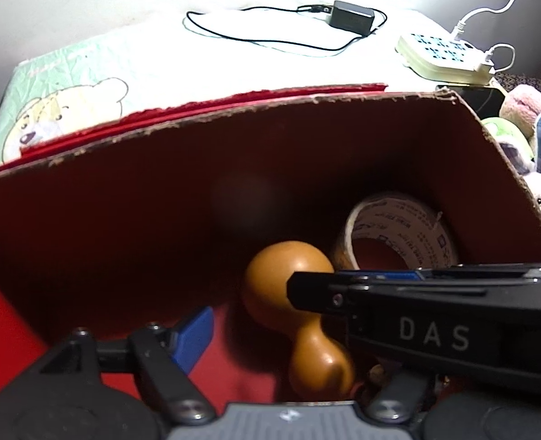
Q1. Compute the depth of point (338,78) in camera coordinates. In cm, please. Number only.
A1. 38.0

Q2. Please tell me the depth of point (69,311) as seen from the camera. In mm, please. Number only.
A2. 206

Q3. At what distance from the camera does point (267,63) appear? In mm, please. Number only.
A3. 379

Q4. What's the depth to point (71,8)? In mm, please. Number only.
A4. 332

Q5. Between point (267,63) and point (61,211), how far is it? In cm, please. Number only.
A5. 30.3

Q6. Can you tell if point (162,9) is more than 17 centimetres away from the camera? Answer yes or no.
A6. yes

